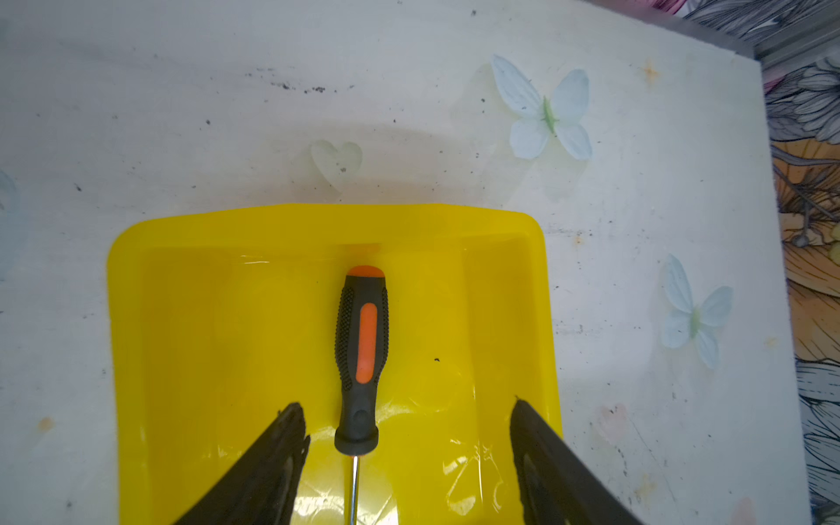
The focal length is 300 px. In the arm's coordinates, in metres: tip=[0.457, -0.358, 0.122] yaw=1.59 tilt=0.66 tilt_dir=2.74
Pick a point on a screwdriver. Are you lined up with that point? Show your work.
Screwdriver: at (363, 307)
Going straight down, the gripper lands at: (367, 370)
Gap right in the picture: about -0.003 m
Gap up in the picture: about 0.032 m
Picture right, in the arm's axes = (cos(yaw), sin(yaw)) = (cos(1.59), sin(1.59)) = (-0.019, 1.000)
Picture up, in the arm's axes = (-sin(yaw), cos(yaw)) = (-1.000, -0.019)
Move = gap right * picture right + gap up * picture up = -0.003 * (-0.019, 1.000) + 0.032 * (-1.000, -0.019) = (-0.032, -0.004) m
Target = tip + move = (0.457, -0.358) + (-0.032, -0.004) = (0.425, -0.362) m
Length of the move = sqrt((-0.032)^2 + (-0.004)^2) = 0.032 m
Lined up (within 0.02 m)? 0.032 >= 0.02, so no
